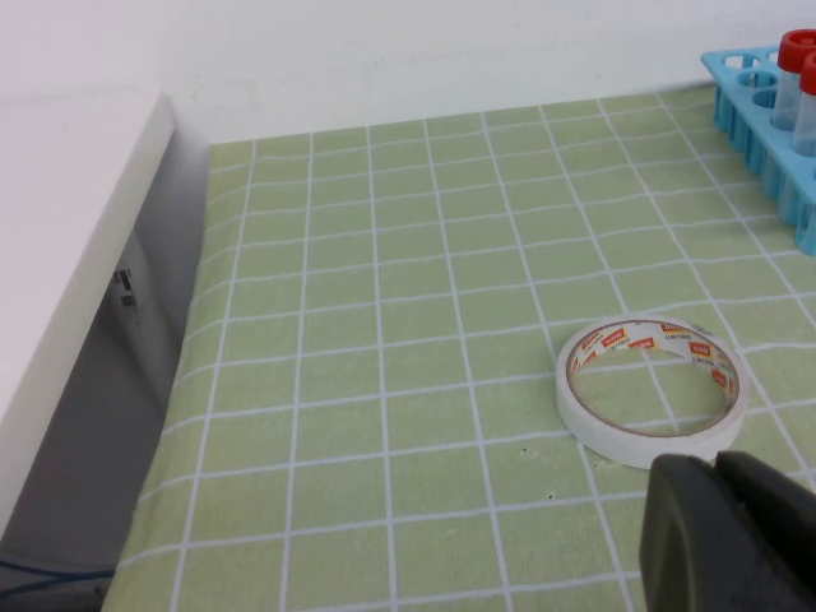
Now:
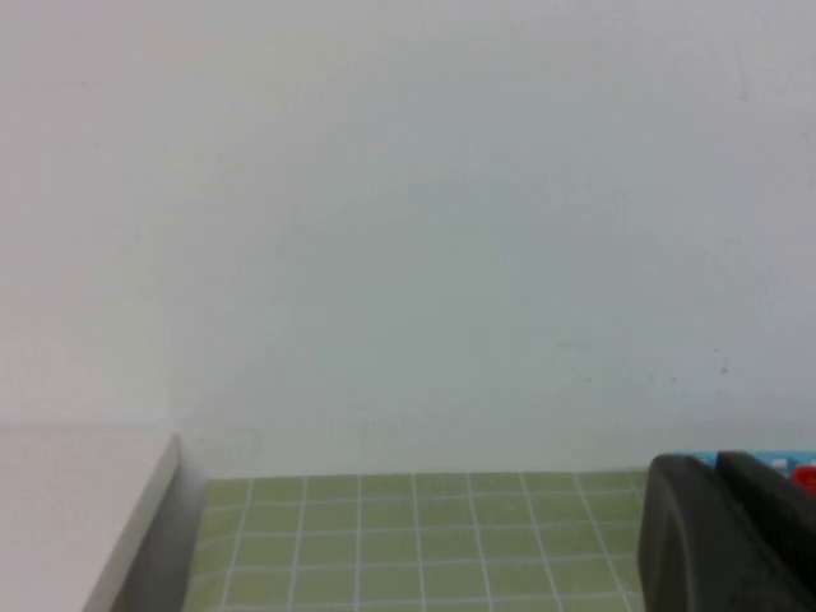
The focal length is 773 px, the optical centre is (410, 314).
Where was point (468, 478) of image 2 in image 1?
[483, 117]
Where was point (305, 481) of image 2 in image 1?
[310, 137]
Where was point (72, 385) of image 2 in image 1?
[41, 47]
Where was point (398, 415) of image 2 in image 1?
[400, 49]
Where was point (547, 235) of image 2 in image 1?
out of view
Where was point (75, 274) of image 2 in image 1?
out of view
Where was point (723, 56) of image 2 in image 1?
out of view
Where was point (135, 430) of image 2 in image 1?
[120, 94]
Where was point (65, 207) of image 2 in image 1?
out of view
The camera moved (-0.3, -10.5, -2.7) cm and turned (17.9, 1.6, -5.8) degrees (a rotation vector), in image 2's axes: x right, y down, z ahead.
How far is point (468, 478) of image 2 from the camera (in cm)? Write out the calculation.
Same point in image 1: (483, 117)
Lens distortion: small
Corrected for the turn = (483, 117) rotated by (-17.9, -1.6, 5.8) degrees = (466, 369)
Parallax in y = 369 - 478 = -109 px
Pixels from centre = 369 - 314 = 55 px
Depth = (focal length · move down - pixels from centre · move ahead) / parallax = (773 · (-10.5) - 55 · (-2.7)) / (-109) = (-8116.5 - (-148.5)) / (-109) = -7968 / (-109) = 73.1 cm
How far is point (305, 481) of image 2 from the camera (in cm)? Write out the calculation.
Same point in image 1: (310, 137)
Lens distortion: small
Corrected for the turn = (310, 137) rotated by (-17.9, -1.6, 5.8) degrees = (296, 371)
Parallax in y = 371 - 481 = -110 px
Pixels from centre = 371 - 314 = 57 px
Depth = (focal length · move down - pixels from centre · move ahead) / parallax = (773 · (-10.5) - 57 · (-2.7)) / (-110) = (-8116.5 - (-153.9)) / (-110) = -7962.6 / (-110) = 72.4 cm
